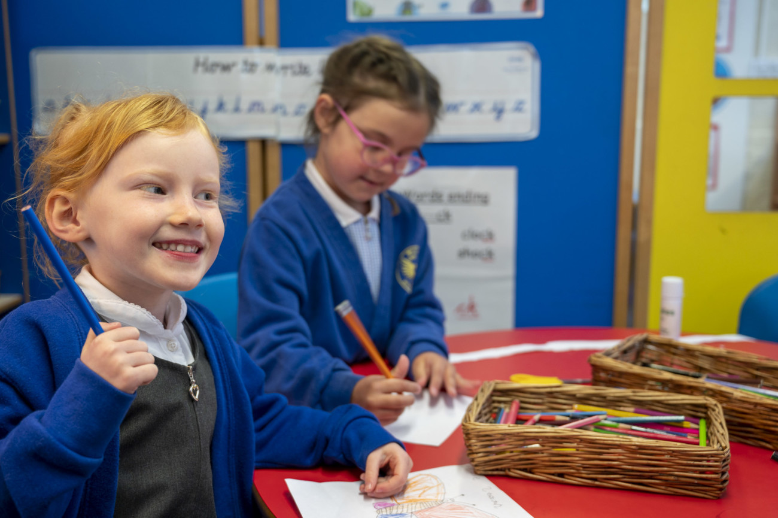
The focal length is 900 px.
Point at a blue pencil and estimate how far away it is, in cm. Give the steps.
Position in the image: (62, 269)
Opposite edges: (25, 208), (100, 333)
Apparent size = √((100 - 25)² + (333 - 208)²) = 146 px
Physical size ≈ 12.3 cm
Depth = focal length · physical size / apparent size = 900 · 12.3 / 146 = 75.8 cm
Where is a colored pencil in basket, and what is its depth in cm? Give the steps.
Position in the image: (632, 414)
Opposite edges: (573, 405), (695, 422)
Apparent size = √((695 - 573)² + (422 - 405)²) = 123 px
Physical size ≈ 13.9 cm
Depth = focal length · physical size / apparent size = 900 · 13.9 / 123 = 101.7 cm
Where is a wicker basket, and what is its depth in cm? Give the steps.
Position in the image: (595, 446)
Opposite edges: (462, 425), (728, 458)
Apparent size = √((728 - 462)² + (458 - 425)²) = 268 px
Physical size ≈ 27.8 cm
Depth = focal length · physical size / apparent size = 900 · 27.8 / 268 = 93.4 cm
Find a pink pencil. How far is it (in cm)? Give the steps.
Position in the image: (656, 436)
Opposite edges: (560, 427), (699, 441)
Apparent size = √((699 - 560)² + (441 - 427)²) = 140 px
Physical size ≈ 15.0 cm
Depth = focal length · physical size / apparent size = 900 · 15.0 / 140 = 96.4 cm
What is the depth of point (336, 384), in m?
1.149
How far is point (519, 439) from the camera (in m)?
0.942
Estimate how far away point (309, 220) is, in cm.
138.3
